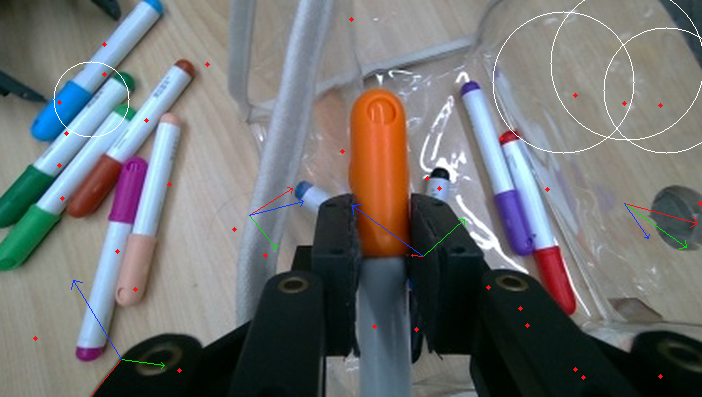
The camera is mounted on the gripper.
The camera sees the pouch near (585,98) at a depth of 29 cm.
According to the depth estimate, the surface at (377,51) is 29 cm from the camera.
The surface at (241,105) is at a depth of 23 cm.
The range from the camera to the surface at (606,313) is 26 cm.
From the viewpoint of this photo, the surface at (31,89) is 25 cm away.
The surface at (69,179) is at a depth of 25 cm.
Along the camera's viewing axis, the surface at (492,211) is 27 cm out.
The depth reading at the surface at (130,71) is 28 cm.
